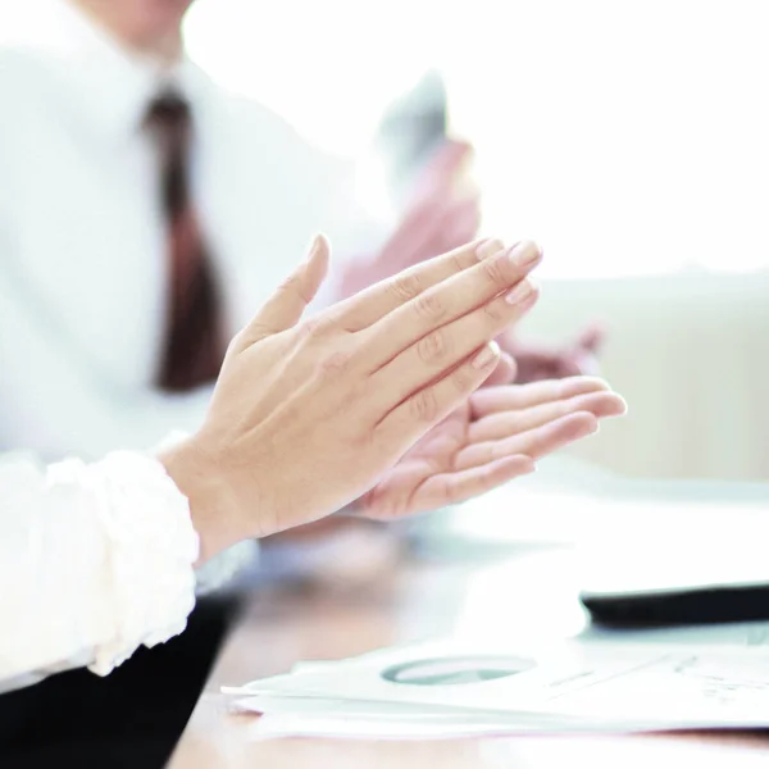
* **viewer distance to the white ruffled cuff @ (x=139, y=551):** 673 mm.
